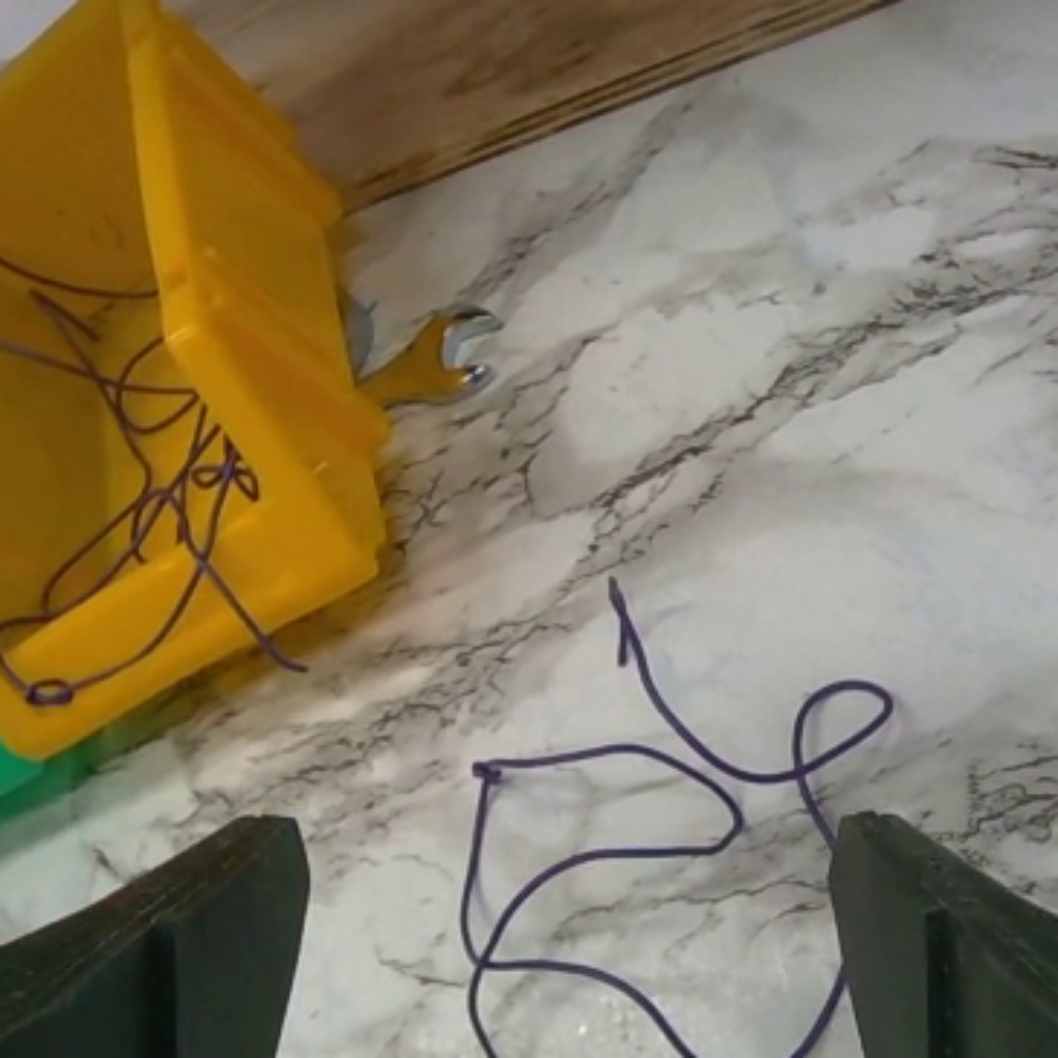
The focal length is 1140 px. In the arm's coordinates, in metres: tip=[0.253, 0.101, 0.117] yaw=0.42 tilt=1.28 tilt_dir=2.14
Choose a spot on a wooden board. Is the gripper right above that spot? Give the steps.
Wooden board: pixel (404, 88)
Spot straight below the gripper: (807, 955)
Offset right in the image ≈ -0.106 m
Offset up in the image ≈ 0.277 m
Image right, in the arm's axes = (cos(yaw), sin(yaw)) = (cos(0.42), sin(0.42)) = (0.913, 0.408)
Image up, in the arm's axes = (-sin(yaw), cos(yaw)) = (-0.408, 0.913)
Move = offset right × image right + offset up × image up = -0.106 × (0.913, 0.408) + 0.277 × (-0.408, 0.913) = (-0.210, 0.210) m
New position = tip + move = (0.253, 0.101) + (-0.210, 0.210) = (0.043, 0.311) m
Length of the move = √((-0.210)² + 0.210²) = 0.297 m
Lined up (within 0.02 m)? 0.297 ≥ 0.02, so no
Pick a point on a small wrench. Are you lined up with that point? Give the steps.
Small wrench: pixel (427, 372)
Spot straight below the gripper: (807, 955)
Offset right in the image ≈ -0.100 m
Offset up in the image ≈ 0.174 m
Image right, in the arm's axes = (cos(yaw), sin(yaw)) = (cos(0.42), sin(0.42)) = (0.913, 0.408)
Image up, in the arm's axes = (-sin(yaw), cos(yaw)) = (-0.408, 0.913)
Move = offset right × image right + offset up × image up = -0.100 × (0.913, 0.408) + 0.174 × (-0.408, 0.913) = (-0.162, 0.118) m
New position = tip + move = (0.253, 0.101) + (-0.162, 0.118) = (0.091, 0.219) m
Length of the move = √((-0.162)² + 0.118²) = 0.200 m
Lined up (within 0.02 m)? 0.200 ≥ 0.02, so no
